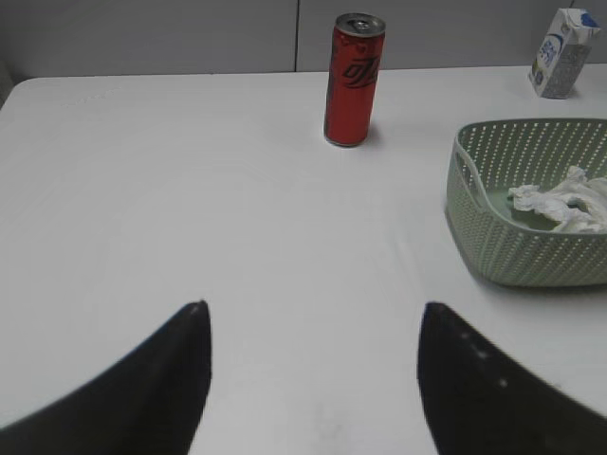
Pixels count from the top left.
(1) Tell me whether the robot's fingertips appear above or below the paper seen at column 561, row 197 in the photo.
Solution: Below
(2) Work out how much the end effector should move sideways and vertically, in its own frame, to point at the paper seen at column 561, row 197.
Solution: Right by 0.251 meters; down by 0.076 meters
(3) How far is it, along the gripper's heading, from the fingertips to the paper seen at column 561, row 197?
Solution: About 0.347 meters
